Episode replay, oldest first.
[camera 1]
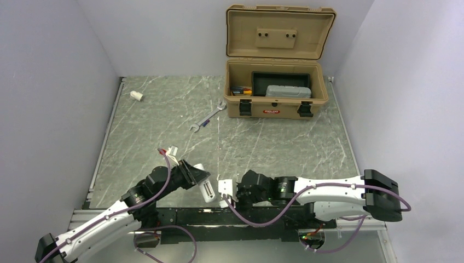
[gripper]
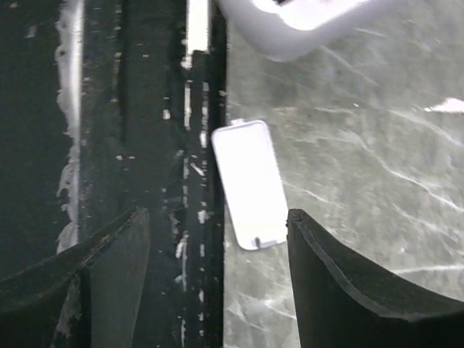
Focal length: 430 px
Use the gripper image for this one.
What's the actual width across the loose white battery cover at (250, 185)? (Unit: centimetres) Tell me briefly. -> Just about 2.9 centimetres.
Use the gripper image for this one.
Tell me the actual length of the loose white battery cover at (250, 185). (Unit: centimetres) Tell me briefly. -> 6.3 centimetres end to end.
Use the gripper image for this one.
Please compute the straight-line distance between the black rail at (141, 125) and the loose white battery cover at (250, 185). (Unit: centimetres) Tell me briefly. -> Close to 6.1 centimetres.
